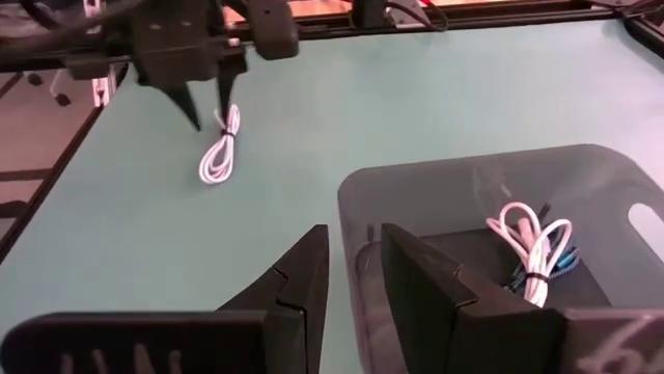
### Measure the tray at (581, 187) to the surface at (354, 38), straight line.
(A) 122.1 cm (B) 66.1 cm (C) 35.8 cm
C

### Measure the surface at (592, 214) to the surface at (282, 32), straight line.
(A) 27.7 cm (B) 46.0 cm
A

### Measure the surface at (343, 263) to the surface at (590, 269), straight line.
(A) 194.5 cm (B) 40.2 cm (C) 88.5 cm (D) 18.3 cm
D

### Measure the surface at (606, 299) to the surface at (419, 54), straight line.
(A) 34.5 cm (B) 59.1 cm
A

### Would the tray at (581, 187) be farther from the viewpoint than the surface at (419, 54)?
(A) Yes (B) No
B

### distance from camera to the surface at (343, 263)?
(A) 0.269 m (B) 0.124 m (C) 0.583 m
A

